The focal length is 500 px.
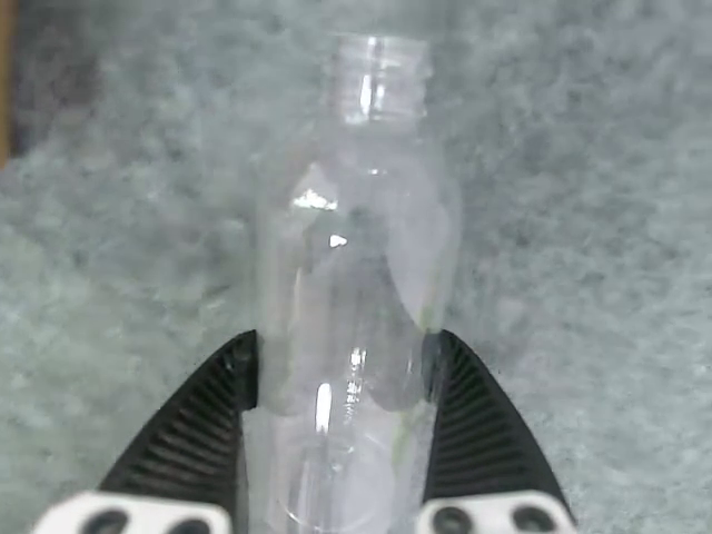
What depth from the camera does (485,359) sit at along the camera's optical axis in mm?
157

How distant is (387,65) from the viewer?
12.2 cm

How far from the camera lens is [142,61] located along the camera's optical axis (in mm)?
122

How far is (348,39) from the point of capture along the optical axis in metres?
0.124

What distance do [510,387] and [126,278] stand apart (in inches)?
4.72

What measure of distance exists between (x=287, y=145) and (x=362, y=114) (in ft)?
0.069

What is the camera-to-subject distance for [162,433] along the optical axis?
0.092 meters

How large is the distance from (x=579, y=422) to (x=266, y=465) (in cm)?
10.3

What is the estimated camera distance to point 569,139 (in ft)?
0.450

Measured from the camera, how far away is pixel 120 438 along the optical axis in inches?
6.09

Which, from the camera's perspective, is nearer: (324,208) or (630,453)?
(324,208)

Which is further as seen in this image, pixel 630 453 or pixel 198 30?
pixel 630 453

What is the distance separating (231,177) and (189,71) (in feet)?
0.088

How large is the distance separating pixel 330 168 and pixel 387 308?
1.59 inches

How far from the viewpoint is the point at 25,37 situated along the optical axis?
0.118 metres

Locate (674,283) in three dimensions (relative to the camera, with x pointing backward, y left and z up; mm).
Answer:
(-155, -95, -5)

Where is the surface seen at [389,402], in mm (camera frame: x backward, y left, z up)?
(-144, -7, -38)

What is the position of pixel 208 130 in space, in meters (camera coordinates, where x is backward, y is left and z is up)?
(-0.128, 0.040, 0.035)

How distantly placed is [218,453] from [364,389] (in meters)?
0.057

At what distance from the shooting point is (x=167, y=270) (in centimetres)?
13.9
